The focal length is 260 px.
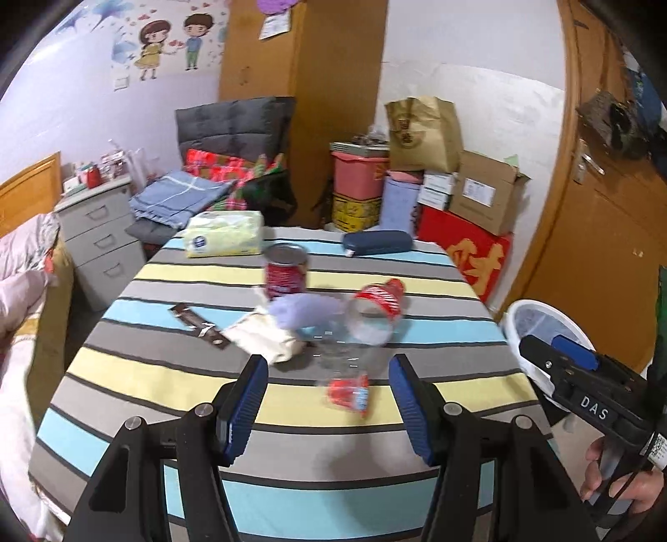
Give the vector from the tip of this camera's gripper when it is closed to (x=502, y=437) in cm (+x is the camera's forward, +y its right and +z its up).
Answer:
(-7.0, 5.7, -1.3)

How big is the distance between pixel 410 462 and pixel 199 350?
237mm

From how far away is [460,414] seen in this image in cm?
7.0

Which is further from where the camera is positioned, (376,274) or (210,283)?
(376,274)

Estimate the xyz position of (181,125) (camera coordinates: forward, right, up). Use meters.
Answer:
(0.682, -0.556, 0.624)

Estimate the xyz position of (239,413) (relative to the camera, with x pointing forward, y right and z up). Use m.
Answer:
(0.075, -0.031, -0.041)

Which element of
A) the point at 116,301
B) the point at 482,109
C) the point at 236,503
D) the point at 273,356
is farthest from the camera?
the point at 482,109

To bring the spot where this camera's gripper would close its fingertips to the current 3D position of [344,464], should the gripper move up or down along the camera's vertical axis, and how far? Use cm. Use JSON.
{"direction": "down", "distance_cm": 10.3}

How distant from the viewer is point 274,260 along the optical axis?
25.7cm

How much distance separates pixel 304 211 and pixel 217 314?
3.100 feet

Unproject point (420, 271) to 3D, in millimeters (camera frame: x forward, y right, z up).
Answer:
(433, 157, 37)

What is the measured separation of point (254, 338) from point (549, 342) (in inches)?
21.61

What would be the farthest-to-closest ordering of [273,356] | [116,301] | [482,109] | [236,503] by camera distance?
1. [482,109]
2. [116,301]
3. [273,356]
4. [236,503]

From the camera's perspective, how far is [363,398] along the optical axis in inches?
8.37

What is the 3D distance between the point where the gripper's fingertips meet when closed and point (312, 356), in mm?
139

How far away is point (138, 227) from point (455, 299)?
0.868 meters

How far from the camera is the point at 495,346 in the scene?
0.961 ft

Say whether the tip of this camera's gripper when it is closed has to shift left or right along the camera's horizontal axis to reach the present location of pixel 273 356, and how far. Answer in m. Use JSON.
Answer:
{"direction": "left", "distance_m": 0.052}

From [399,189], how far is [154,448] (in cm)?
111.2

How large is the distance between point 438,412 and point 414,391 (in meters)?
0.014

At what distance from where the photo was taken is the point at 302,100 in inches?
31.69

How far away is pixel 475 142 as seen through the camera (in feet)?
2.705

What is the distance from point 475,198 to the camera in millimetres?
797

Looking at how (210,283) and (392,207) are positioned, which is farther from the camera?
(392,207)

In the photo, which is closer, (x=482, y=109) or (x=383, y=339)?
(x=383, y=339)

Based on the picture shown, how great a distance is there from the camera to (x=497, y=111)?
68.1 centimetres

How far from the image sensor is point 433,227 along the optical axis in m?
0.976
